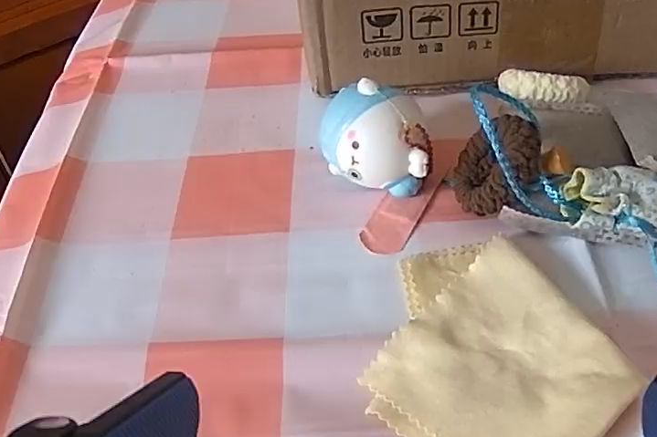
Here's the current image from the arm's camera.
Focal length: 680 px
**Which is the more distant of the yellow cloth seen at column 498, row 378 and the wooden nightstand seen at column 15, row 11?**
wooden nightstand

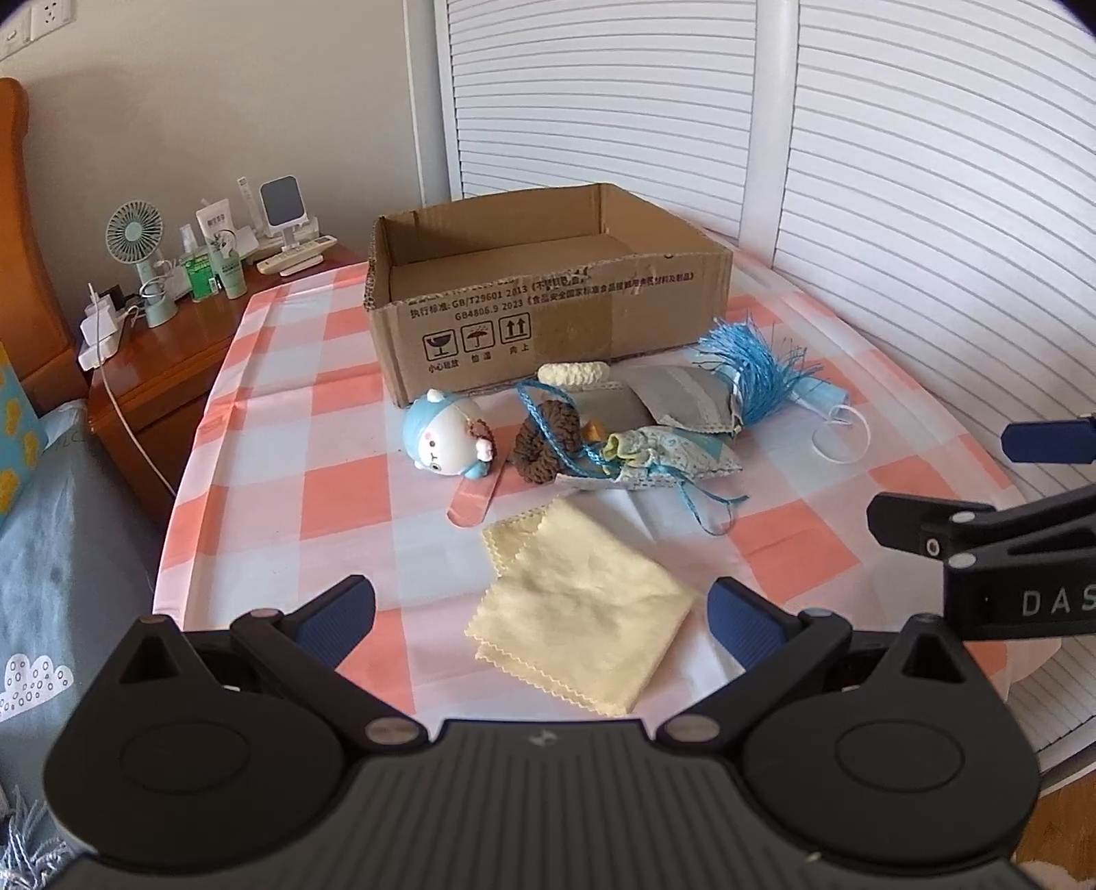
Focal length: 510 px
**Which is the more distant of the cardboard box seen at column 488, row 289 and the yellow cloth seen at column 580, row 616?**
cardboard box

